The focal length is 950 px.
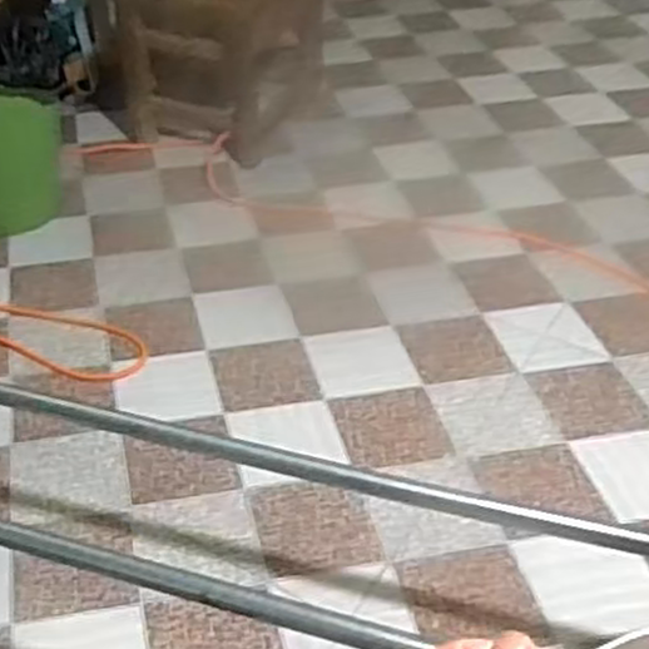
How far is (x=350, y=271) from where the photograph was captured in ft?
5.164

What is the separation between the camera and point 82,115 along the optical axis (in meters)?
1.900

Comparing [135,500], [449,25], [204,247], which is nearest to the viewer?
[135,500]

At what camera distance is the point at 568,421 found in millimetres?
1273

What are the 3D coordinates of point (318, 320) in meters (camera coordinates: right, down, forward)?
(-0.012, -0.006, 1.442)

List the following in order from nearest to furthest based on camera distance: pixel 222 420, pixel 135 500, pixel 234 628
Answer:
pixel 234 628 → pixel 135 500 → pixel 222 420

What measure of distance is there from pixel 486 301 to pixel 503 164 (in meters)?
0.459

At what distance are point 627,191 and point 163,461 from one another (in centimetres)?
103.5

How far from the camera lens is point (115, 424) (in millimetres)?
985

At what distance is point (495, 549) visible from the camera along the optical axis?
109.6 cm

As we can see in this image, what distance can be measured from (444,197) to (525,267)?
0.278 metres

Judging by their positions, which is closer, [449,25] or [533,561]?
[533,561]

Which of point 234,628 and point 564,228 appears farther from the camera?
point 564,228

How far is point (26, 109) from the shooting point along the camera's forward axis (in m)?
1.489

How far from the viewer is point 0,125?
4.762 feet

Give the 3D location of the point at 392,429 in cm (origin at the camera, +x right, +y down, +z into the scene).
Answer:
(8.6, 13.6, 124.6)

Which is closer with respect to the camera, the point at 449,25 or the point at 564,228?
the point at 564,228

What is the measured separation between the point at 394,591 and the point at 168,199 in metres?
0.919

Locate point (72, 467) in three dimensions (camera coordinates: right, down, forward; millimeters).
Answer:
(-318, 180, 1166)

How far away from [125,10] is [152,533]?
1.078m

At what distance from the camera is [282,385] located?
1.313 metres

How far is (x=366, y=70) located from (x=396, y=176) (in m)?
0.381

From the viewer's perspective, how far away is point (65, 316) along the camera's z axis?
140.8 cm
